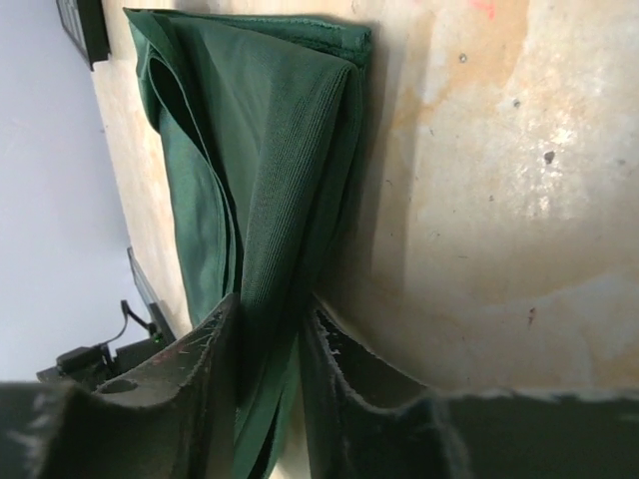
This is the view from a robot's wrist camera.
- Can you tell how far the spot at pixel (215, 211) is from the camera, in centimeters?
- 19.3 cm
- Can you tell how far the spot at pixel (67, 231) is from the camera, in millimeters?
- 701 mm
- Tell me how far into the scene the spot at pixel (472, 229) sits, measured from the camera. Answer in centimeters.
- 8.9 cm
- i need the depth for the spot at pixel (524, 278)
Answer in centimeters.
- 8.2 cm
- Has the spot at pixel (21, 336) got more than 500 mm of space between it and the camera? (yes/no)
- yes
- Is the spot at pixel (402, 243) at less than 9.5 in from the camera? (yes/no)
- yes
